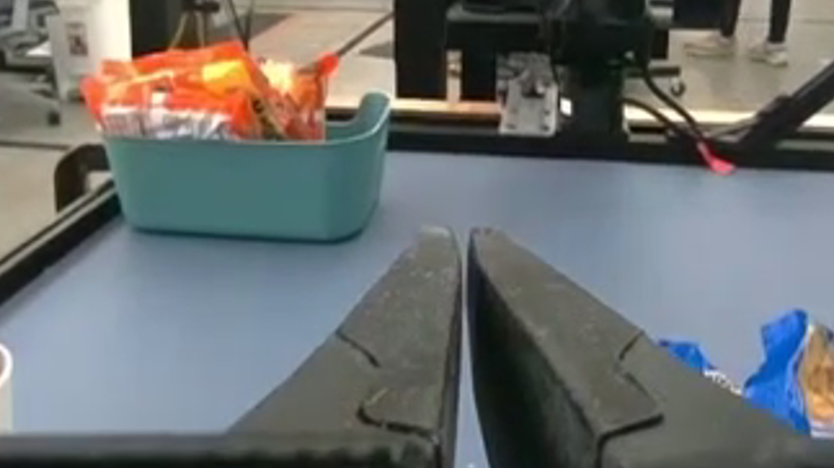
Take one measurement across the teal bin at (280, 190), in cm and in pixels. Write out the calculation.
Physical size ≈ 18.5 cm
Edges: (122, 205), (382, 162)
Apparent size = sqrt((382 - 122)^2 + (205 - 162)^2) = 264 px
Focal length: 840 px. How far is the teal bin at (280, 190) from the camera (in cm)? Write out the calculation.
Depth = focal length * physical size / apparent size = 840 * 18.5 / 264 = 58.9 cm
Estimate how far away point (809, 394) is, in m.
0.21
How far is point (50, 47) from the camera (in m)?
4.01
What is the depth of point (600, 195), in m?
0.66
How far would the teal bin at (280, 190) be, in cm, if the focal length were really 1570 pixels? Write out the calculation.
Depth = focal length * physical size / apparent size = 1570 * 18.5 / 264 = 110.0 cm
